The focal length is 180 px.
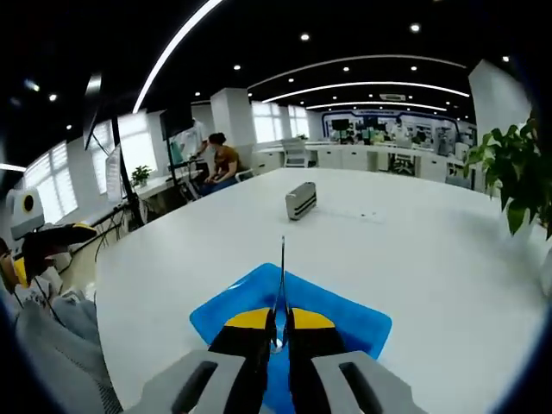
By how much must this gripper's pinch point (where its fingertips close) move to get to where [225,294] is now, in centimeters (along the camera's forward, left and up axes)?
(6.1, 6.3, -2.0)

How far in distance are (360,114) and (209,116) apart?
16.429 feet

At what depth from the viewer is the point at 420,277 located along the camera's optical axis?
21.1 centimetres

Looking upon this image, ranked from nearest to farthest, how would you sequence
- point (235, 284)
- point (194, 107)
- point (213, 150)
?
1. point (235, 284)
2. point (213, 150)
3. point (194, 107)

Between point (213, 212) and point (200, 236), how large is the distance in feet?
0.535

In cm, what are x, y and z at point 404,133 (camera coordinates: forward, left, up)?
(380.2, -355.4, 249.3)

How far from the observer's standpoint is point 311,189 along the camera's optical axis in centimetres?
47.3

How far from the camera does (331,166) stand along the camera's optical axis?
2.561m

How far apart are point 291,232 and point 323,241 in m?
0.077

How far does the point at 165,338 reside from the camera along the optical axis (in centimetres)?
17.3

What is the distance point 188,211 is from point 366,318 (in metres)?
0.666

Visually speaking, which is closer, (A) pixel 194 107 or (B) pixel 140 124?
(B) pixel 140 124

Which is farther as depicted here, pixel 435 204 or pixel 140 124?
pixel 140 124

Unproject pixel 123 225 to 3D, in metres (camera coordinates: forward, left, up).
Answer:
(1.610, 1.863, -0.051)

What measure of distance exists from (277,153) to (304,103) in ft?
13.008

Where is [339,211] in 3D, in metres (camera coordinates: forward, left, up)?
(0.462, -0.161, 0.025)

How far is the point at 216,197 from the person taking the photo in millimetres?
744

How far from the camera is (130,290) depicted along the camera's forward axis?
0.257m

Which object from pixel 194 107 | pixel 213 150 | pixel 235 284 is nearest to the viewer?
pixel 235 284

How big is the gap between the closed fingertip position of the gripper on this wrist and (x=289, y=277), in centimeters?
7.7

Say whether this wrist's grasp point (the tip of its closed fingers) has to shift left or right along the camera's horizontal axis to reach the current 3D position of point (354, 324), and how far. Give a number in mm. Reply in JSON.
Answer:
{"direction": "right", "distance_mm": 72}

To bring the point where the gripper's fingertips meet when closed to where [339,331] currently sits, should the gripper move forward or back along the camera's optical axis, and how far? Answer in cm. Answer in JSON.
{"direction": "forward", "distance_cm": 4.0}

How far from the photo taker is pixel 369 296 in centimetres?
21.0

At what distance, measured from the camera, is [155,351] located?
0.151 m

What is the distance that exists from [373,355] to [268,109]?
6.346 meters

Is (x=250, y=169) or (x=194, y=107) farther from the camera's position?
(x=194, y=107)

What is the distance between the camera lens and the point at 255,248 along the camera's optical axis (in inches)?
14.01
